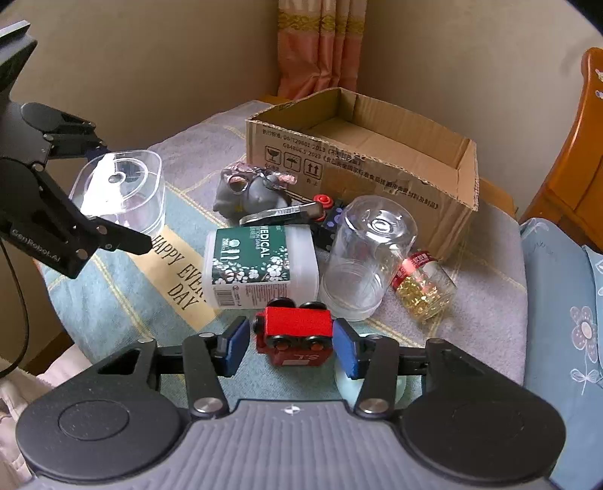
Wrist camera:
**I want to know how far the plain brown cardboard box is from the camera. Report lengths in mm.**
Estimated at 233mm.

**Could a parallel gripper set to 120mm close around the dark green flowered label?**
yes

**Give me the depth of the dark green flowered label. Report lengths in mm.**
It's roughly 197mm from the lens.

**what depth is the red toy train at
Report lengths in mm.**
Depth: 146mm.

